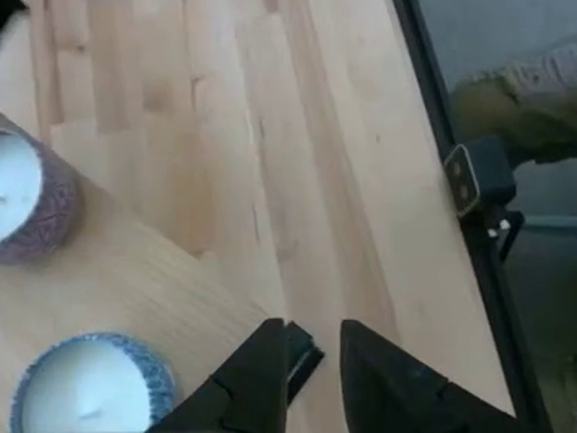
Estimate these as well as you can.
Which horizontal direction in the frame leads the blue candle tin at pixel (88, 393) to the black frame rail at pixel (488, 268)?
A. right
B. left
A
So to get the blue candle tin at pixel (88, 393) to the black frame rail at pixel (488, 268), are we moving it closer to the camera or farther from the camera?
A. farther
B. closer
A
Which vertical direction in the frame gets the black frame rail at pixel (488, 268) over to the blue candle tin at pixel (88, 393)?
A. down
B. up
A
